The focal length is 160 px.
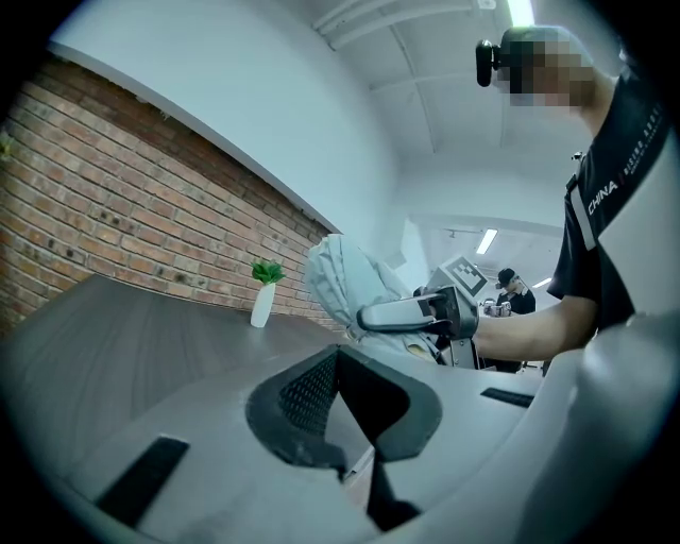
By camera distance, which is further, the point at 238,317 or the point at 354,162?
the point at 354,162

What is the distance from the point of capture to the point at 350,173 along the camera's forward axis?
1.136m

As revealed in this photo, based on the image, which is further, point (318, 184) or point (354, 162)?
point (354, 162)

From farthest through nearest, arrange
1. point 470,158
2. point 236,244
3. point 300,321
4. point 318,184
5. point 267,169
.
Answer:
point 470,158 > point 300,321 > point 318,184 > point 236,244 > point 267,169

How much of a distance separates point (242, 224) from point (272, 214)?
18.6cm

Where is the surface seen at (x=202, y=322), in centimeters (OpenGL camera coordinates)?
(-48.5, -18.7, -45.2)

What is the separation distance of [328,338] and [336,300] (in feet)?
2.479

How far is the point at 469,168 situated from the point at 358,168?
5.100ft

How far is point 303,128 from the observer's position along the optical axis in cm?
73.1

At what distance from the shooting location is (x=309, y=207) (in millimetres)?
917

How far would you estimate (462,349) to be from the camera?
0.475 ft

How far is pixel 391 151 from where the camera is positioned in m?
1.710

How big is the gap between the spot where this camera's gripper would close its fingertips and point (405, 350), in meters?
0.081

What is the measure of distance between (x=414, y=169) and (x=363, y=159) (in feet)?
3.692

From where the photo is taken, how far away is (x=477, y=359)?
13.7 cm

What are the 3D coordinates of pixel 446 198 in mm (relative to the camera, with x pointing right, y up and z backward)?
(1253, 840, -1585)

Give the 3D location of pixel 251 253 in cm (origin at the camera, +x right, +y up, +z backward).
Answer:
(-47.0, 8.8, -79.2)

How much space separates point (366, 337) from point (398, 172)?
7.947ft

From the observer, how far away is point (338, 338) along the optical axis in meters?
0.905

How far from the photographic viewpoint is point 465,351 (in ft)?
0.470

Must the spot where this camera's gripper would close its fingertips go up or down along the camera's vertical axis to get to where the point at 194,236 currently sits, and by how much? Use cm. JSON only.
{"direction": "up", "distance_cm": 20.0}

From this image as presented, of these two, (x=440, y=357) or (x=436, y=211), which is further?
(x=436, y=211)

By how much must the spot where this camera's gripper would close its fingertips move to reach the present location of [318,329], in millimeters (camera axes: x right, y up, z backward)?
(-140, -320, -847)

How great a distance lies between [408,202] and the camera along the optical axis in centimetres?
181.2

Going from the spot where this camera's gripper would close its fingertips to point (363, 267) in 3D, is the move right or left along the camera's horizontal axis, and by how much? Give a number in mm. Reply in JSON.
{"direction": "right", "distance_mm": 21}

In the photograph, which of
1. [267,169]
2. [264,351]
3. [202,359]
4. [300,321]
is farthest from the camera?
[300,321]

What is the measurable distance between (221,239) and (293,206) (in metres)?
0.477
